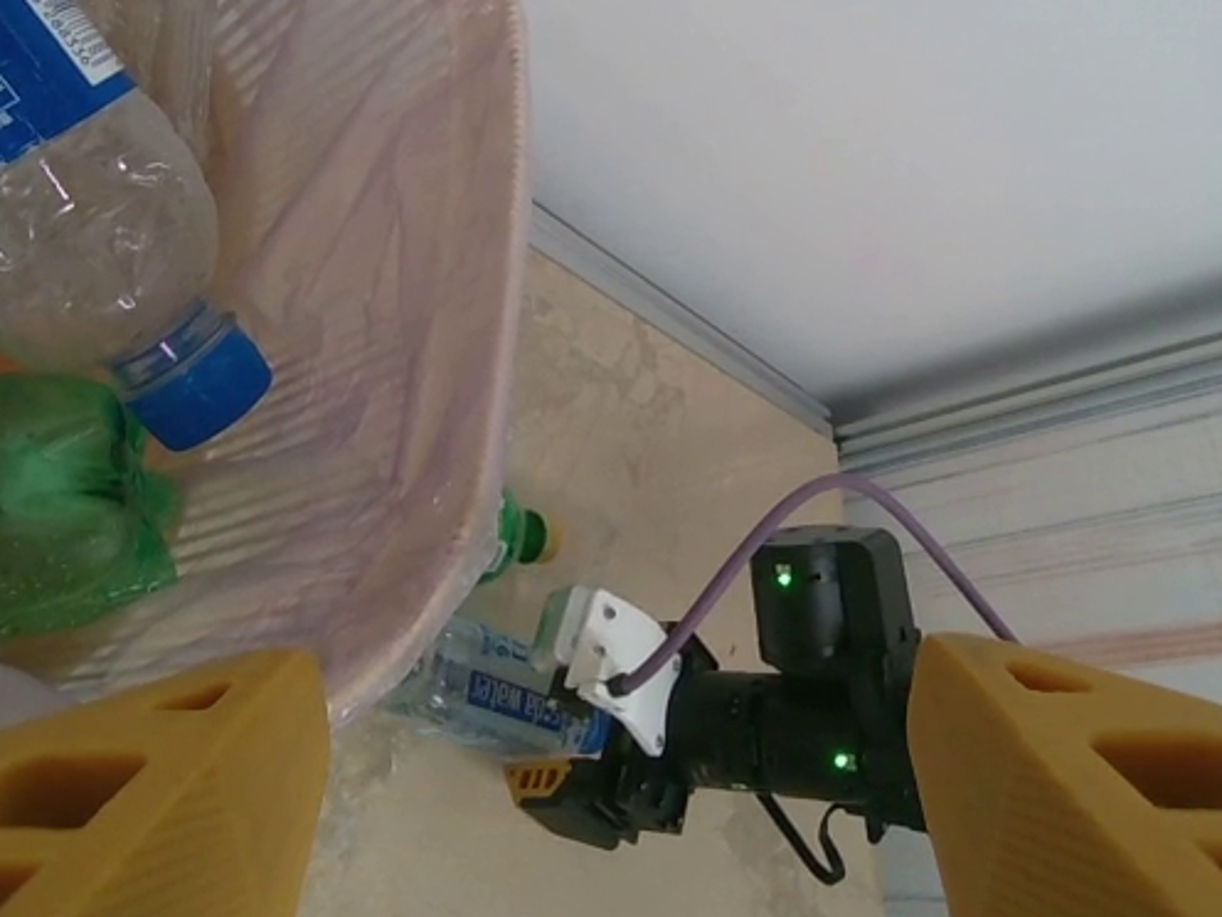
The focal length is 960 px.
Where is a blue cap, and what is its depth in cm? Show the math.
Location: (208, 395)
Edge pixels: (153, 434), (260, 352)
Apparent size = √((260 - 153)² + (434 - 352)²) = 135 px
Actual size ≈ 2.9 cm
Depth = focal length × actual size / apparent size = 960 × 2.9 / 135 = 20.6 cm
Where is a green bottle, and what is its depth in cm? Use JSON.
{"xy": [1, 509], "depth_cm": 20.1}
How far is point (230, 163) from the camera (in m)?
0.272
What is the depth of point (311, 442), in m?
0.220
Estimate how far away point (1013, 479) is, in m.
0.962
